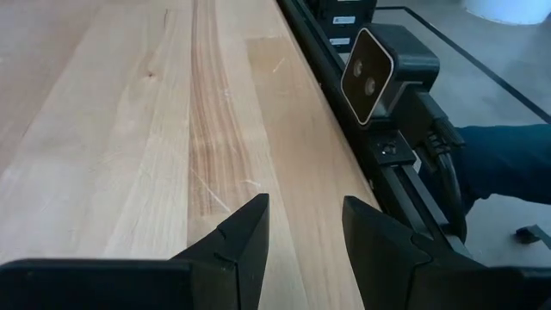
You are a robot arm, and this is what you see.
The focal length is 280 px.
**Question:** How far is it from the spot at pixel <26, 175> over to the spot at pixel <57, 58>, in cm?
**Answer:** 13.2 cm

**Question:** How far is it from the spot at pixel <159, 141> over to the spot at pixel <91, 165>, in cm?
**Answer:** 4.0 cm

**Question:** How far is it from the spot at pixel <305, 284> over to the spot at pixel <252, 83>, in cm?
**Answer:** 16.1 cm

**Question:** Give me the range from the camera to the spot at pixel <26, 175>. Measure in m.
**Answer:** 0.154 m

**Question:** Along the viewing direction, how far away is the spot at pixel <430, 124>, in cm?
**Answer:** 13.8 cm

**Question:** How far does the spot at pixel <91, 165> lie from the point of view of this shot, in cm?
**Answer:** 16.1 cm

